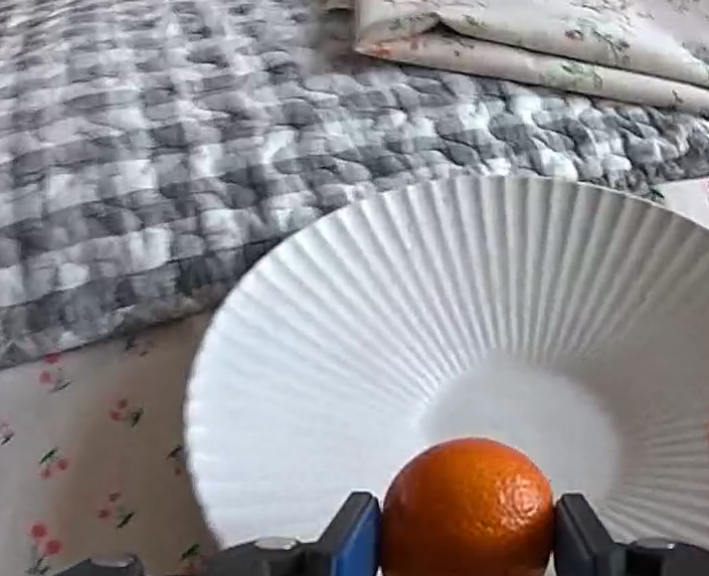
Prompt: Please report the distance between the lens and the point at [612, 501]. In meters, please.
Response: About 0.227 meters from the camera.

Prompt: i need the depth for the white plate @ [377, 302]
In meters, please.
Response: Around 0.280 meters.

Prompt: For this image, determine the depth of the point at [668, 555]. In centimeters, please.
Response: Depth: 9.2 centimeters.

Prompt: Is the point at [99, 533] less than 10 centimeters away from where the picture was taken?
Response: No.

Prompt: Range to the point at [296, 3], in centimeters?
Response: Somewhere near 43.6 centimeters.

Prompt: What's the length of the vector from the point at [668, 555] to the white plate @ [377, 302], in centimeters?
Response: Close to 19.4 centimeters.

